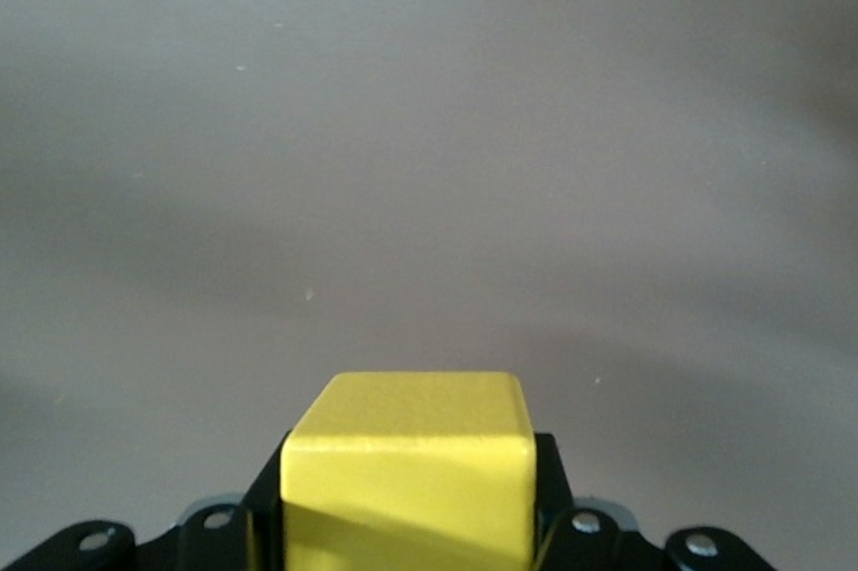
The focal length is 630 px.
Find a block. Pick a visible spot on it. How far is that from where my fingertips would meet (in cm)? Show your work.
Where the fingertips would meet: pixel (424, 467), depth ≈ 16.4 cm
Block: pixel (408, 467), depth ≈ 12.9 cm
Ahead = object depth - fingertip depth = 12.9 - 16.4 = -3.5 cm
Right of the fingertips ≈ -0.1 cm
Down from the fingertips ≈ -1.3 cm
Straight-line distance = sqrt(ahead^2 + right^2 + down^2) = sqrt((-3.5)^2 + (-0.1)^2 + (-1.3)^2) = 3.7 cm
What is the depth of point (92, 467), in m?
0.433
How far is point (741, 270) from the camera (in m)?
0.380
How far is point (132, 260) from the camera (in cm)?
40.0
